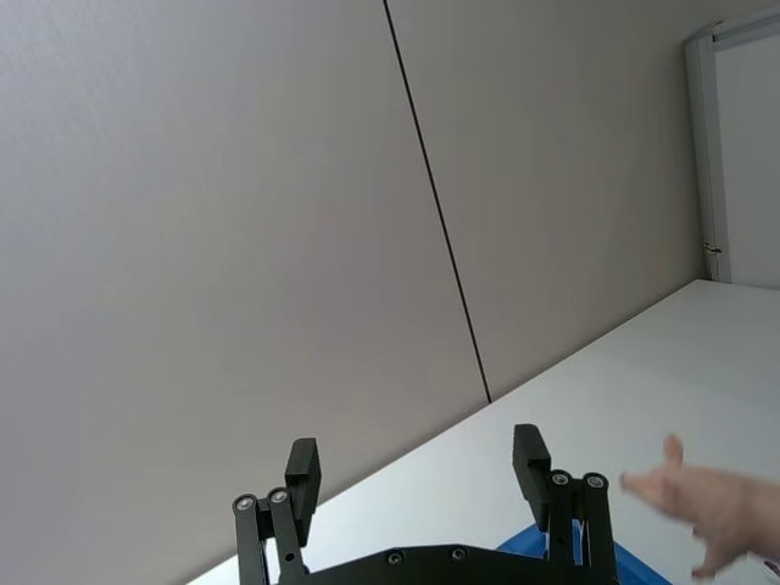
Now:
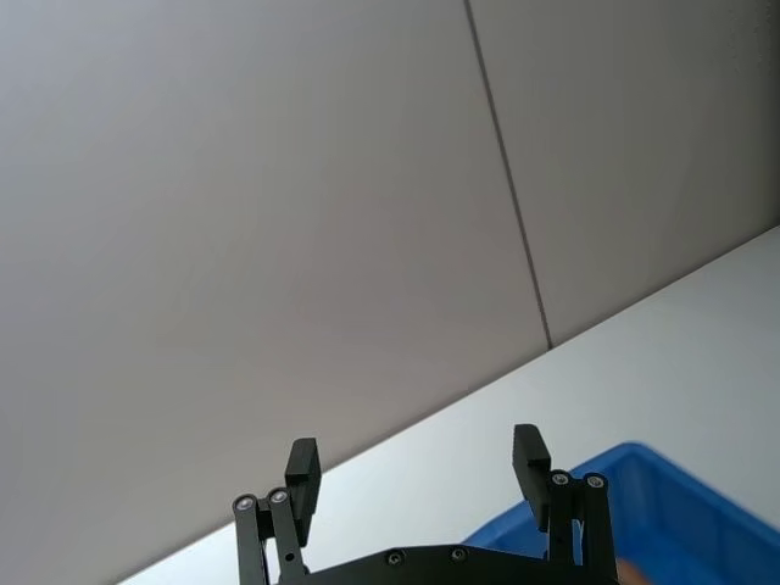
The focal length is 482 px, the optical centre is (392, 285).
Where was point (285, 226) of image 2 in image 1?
[209, 284]
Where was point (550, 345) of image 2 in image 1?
[489, 399]
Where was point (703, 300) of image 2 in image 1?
[628, 354]
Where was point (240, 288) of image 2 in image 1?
[157, 350]
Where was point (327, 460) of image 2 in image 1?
hidden
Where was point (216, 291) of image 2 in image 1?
[129, 354]
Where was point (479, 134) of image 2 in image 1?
[412, 193]
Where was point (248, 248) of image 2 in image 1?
[166, 307]
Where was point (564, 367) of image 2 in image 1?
[498, 425]
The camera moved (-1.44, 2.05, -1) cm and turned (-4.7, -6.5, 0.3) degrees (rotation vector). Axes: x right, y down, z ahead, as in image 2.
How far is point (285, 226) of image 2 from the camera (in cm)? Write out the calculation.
Match in image 1: (209, 284)
Lens distortion: small
Corrected for the turn = (209, 284) rotated by (4.7, 6.5, -0.3) degrees = (269, 246)
Parallax in y = 246 - 226 = 20 px
Pixels from centre = 246 - 285 = -39 px
Depth = (focal length * move down - pixels from centre * move ahead) / parallax = (482 * 2.05 - (-39) * (-1)) / 20 = (988.1 - 39) / 20 = 949.1 / 20 = 47.5 cm
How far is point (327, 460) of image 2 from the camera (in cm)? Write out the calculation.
Match in image 1: hidden, so can't triangulate
Depth: about 53.7 cm
